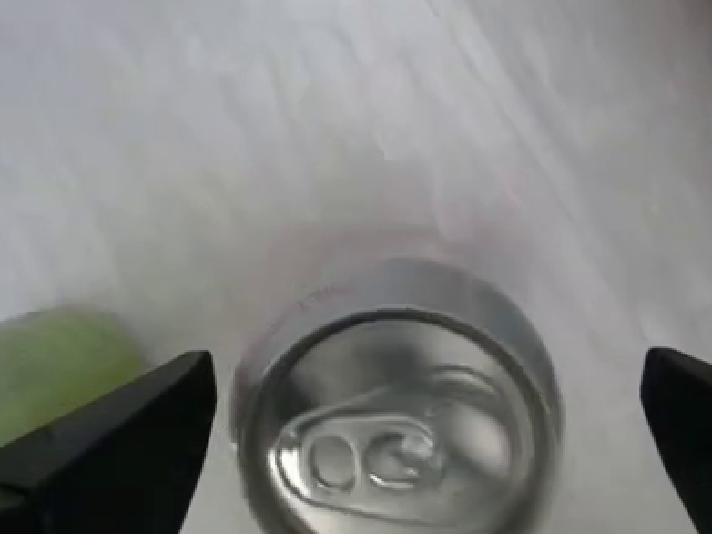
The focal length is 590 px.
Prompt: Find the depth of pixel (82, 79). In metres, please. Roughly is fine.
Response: Maybe 0.22 m.

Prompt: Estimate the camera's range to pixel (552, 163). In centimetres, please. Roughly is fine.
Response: Close to 21 cm.

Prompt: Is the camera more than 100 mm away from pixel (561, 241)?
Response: Yep

